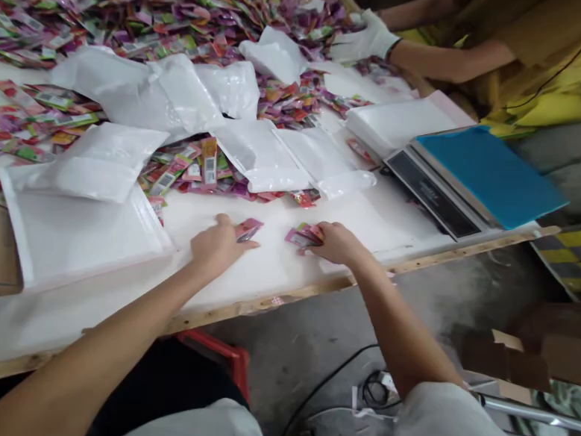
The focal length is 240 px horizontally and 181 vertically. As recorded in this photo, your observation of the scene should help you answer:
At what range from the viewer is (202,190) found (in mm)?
405

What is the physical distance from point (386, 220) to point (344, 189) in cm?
12.6

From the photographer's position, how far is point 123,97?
369 millimetres

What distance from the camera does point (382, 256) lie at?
0.488 meters

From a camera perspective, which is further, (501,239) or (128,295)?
(501,239)

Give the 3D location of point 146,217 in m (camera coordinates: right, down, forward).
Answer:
(-0.231, -0.002, 0.351)

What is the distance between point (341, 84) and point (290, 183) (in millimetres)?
545

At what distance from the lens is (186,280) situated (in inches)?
10.20

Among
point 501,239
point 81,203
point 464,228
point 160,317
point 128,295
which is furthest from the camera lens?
point 501,239

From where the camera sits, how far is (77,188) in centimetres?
29.3

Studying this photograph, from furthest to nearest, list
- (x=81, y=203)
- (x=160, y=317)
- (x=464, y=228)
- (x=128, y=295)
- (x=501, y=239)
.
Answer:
(x=501, y=239) > (x=464, y=228) > (x=81, y=203) > (x=128, y=295) > (x=160, y=317)

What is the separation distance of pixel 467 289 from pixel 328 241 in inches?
53.68

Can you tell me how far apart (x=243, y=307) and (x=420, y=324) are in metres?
0.232

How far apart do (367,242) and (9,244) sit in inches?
23.01

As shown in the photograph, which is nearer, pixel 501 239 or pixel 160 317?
pixel 160 317

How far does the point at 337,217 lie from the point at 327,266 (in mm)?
137

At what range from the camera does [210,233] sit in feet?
1.101

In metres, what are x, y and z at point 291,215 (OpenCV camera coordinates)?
(-0.001, -0.005, 0.460)

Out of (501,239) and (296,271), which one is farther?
(501,239)

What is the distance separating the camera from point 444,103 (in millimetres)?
668

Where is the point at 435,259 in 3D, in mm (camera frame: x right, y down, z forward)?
(271, 106, 485)

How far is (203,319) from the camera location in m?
0.292

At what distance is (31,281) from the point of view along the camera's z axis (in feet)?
0.831
